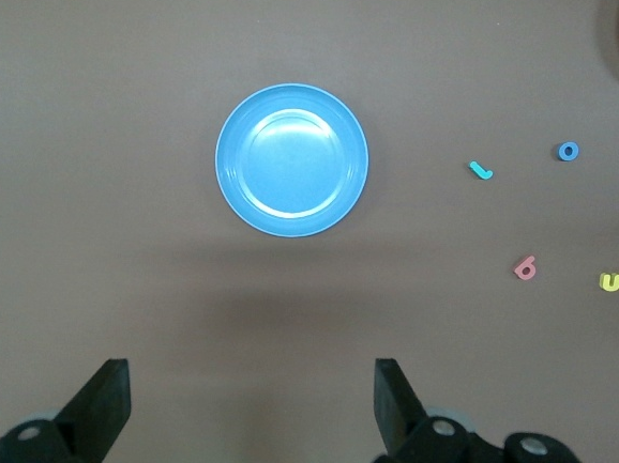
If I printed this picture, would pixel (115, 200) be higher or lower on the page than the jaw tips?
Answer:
In the picture, pixel (115, 200) appears higher than the jaw tips.
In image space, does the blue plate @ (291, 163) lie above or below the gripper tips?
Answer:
The blue plate @ (291, 163) appears above the gripper tips in the picture.
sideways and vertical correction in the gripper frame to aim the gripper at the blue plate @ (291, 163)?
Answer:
Shift 2.6 cm right and 9.2 cm up.
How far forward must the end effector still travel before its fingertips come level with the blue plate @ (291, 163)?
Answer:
Close to 39.8 cm.
